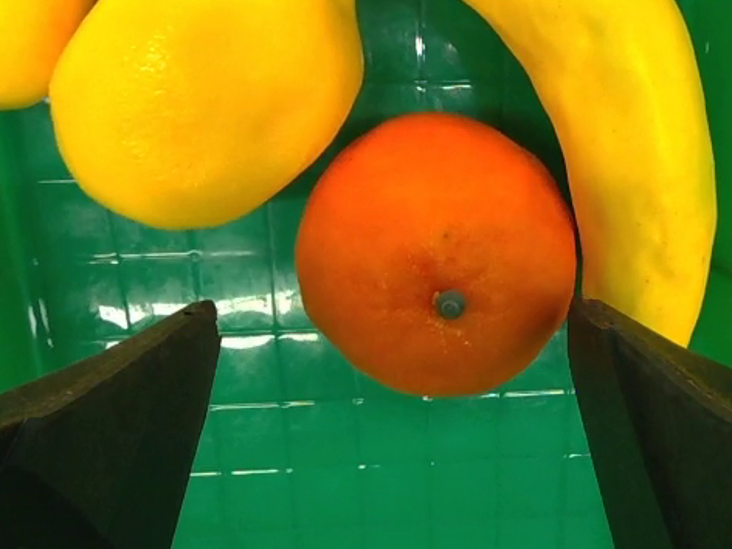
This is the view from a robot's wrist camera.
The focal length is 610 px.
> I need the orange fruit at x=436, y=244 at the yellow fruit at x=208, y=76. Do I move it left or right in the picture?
left
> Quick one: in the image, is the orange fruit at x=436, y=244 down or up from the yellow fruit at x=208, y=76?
down
